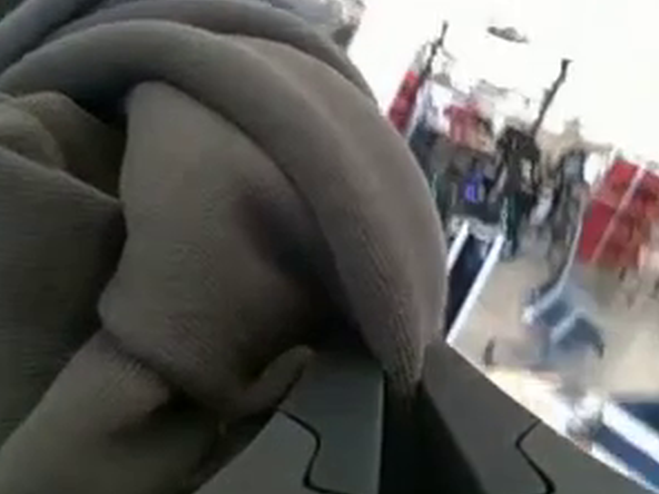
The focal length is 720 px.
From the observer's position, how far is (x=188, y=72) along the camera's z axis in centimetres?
10.8

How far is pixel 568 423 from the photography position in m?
1.27

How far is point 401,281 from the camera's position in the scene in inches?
3.88

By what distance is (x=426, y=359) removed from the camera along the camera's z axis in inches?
3.58

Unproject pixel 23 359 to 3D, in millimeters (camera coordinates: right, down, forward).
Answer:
(-46, 17, 106)

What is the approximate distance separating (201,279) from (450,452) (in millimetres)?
46

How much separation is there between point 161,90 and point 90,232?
24mm

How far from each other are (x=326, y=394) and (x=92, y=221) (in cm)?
4.8

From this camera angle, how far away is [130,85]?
11.4 centimetres

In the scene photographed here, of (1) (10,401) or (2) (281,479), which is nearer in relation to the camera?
(2) (281,479)

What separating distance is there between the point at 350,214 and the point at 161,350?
0.105 feet

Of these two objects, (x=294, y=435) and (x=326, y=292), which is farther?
(x=326, y=292)

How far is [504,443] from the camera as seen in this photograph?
6.8 centimetres

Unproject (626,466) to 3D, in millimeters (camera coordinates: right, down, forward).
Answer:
(485, 359, 1195)

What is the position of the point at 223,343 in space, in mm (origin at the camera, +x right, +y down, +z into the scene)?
(-15, 14, 102)

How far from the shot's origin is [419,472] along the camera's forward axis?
0.08 metres

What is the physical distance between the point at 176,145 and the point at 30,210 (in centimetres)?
2.3

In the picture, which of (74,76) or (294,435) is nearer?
(294,435)

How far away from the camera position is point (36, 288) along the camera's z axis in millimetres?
106

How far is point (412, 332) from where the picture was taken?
0.317ft

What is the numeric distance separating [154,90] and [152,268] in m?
0.03
